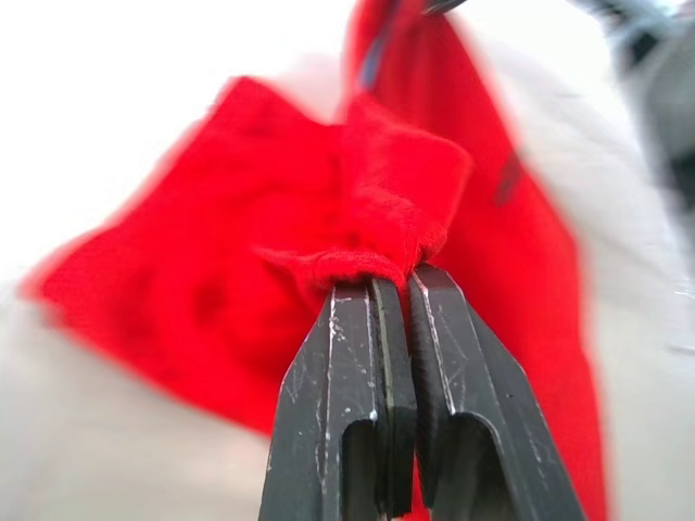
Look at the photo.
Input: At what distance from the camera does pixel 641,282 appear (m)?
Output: 0.274 m
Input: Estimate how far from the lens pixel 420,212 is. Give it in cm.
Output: 9.5 cm
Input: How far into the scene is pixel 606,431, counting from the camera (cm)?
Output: 19.6 cm
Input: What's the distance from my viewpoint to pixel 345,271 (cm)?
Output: 7.8 cm
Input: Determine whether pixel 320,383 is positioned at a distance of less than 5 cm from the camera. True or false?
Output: false
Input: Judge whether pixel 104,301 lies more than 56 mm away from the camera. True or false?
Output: true
